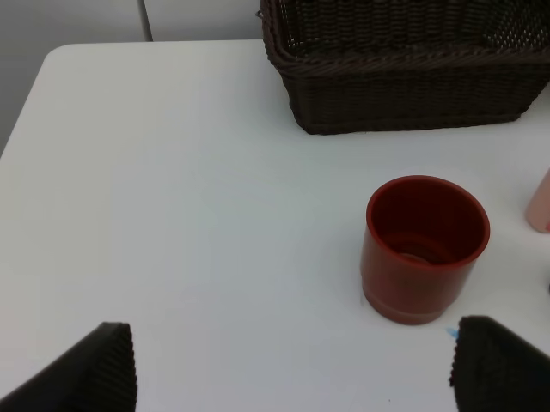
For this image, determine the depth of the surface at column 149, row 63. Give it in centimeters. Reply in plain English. The surface at column 149, row 63 has a depth from the camera of 63.5 centimeters.
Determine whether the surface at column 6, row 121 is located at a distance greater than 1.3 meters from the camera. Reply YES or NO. NO
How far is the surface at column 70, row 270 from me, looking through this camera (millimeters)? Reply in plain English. The depth of the surface at column 70, row 270 is 442 millimeters.
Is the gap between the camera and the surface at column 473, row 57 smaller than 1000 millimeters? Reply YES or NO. YES
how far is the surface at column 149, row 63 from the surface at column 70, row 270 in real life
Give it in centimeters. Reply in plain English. A string stretched from the surface at column 70, row 270 to the surface at column 149, row 63 would measure 29.9 centimeters.
